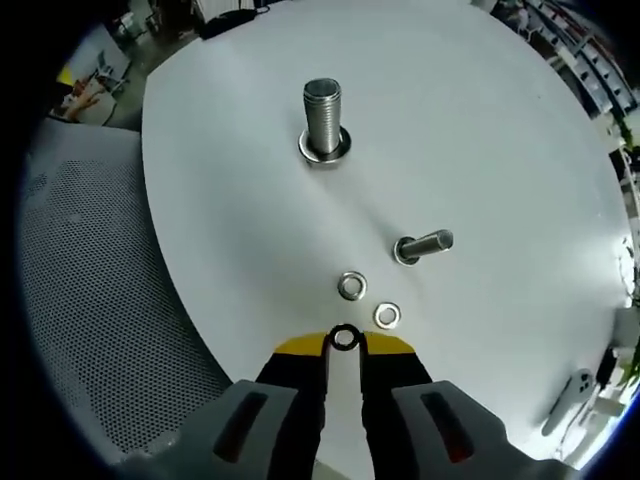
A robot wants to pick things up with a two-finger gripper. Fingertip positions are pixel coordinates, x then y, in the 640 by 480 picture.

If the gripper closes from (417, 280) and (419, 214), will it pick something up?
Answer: Yes

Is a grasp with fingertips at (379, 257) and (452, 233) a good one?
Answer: Yes

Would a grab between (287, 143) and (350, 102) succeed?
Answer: Yes

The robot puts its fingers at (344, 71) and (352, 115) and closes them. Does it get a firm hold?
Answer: No

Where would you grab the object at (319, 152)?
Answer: [[289, 128], [357, 123]]

